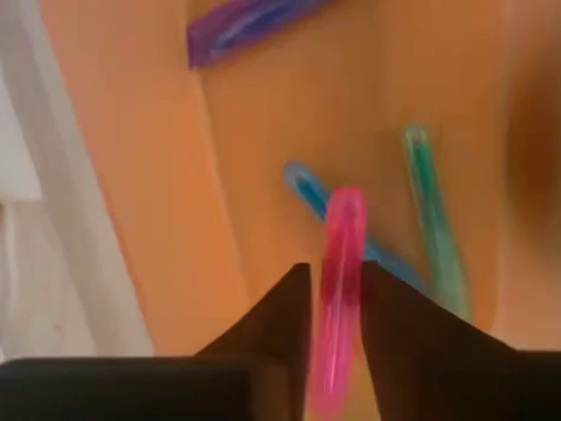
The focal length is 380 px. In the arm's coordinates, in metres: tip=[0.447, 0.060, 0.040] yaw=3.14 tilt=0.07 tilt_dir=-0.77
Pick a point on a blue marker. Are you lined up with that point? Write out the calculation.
Blue marker: at (305, 192)
Where the gripper would land: (332, 226)
Error right in the image ~ -0.011 m
Error up in the image ~ 0.014 m
Image right, in the arm's axes = (cos(yaw), sin(yaw)) = (cos(3.14), sin(3.14)) = (-1.000, 0.002)
Image up, in the arm's axes = (-sin(yaw), cos(yaw)) = (-0.002, -1.000)
Move = error right * image right + error up * image up = -0.011 * (-1.000, 0.002) + 0.014 * (-0.002, -1.000) = (0.011, -0.014) m
Target = tip + move = (0.447, 0.060) + (0.011, -0.014) = (0.458, 0.046) m
Length of the move = sqrt(0.011**2 + (-0.014)**2) = 0.018 m
Lined up (within 0.02 m)? 0.018 < 0.02, so yes
